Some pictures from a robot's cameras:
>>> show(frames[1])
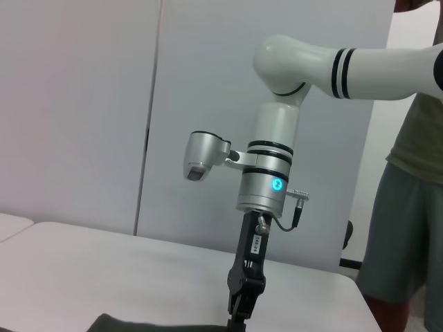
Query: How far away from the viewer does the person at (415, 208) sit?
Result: 31.7 in.
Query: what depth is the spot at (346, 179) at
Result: 29.8 in.
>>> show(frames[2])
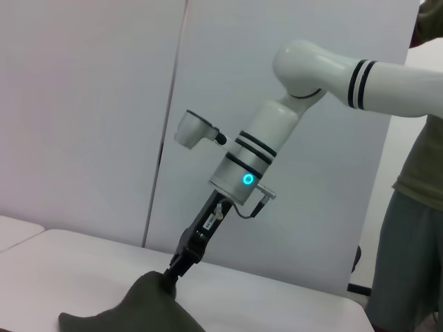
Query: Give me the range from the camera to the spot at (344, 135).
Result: 29.1 in.
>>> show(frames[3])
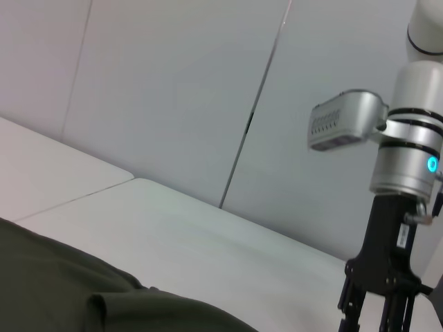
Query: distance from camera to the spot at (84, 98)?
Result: 34.7 in.
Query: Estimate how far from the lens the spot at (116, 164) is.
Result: 34.9 in.
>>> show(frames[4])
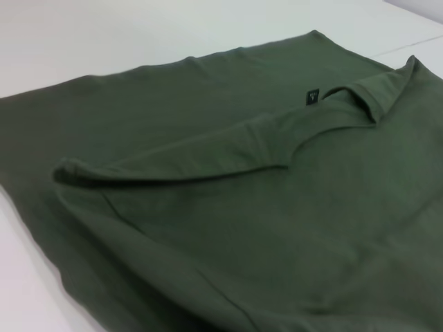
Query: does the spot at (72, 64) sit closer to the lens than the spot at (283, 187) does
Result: No.
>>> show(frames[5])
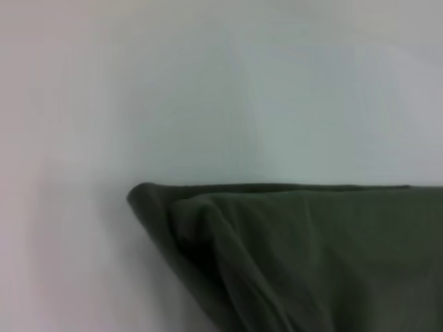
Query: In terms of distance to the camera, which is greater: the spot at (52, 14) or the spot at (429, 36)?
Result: The spot at (429, 36).
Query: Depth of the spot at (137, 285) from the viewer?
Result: 8.1 in.
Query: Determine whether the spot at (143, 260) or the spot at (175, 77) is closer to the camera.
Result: The spot at (143, 260).
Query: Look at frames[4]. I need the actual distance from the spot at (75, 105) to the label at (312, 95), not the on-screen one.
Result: 10.3 in.
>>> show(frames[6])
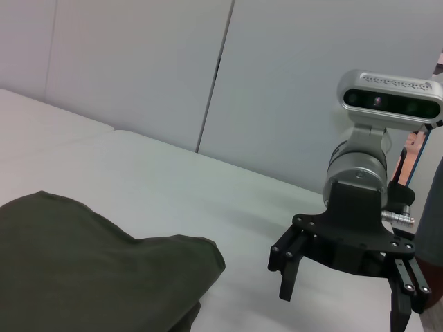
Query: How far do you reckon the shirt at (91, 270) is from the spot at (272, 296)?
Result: 7.4 in.
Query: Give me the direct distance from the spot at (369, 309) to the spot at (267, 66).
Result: 19.9 in.
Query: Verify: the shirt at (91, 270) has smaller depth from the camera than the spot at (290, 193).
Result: Yes.
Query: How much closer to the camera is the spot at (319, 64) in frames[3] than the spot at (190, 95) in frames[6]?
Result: 5.5 in.
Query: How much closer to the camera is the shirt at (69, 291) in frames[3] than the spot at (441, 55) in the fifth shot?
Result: 4.8 in.
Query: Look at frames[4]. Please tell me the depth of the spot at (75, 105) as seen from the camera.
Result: 16.1 in.
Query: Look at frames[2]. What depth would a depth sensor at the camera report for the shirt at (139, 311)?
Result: 19.7 in.
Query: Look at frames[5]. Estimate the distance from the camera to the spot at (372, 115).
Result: 15.4 in.
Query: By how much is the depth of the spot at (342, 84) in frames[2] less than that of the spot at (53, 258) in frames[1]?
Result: 7.1 in.
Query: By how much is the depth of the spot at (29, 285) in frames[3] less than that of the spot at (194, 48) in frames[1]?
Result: 12.1 in.
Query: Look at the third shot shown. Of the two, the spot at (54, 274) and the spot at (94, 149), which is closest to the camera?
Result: The spot at (54, 274).
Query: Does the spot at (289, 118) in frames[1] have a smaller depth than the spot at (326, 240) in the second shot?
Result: Yes.
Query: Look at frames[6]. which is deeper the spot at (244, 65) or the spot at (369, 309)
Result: The spot at (244, 65).
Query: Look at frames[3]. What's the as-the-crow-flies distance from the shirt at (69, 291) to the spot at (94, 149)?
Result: 19.9 in.
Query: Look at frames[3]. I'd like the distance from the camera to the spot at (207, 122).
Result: 32.1 in.
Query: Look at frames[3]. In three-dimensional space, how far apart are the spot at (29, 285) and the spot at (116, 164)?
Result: 18.8 in.
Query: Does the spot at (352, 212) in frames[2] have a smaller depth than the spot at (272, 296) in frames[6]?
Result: No.
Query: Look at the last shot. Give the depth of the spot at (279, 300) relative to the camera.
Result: 17.5 in.
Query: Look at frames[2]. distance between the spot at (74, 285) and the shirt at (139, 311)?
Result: 5.6 in.
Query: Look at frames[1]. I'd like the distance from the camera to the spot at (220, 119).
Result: 29.6 in.
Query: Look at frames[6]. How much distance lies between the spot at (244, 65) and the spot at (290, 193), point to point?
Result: 10.6 in.
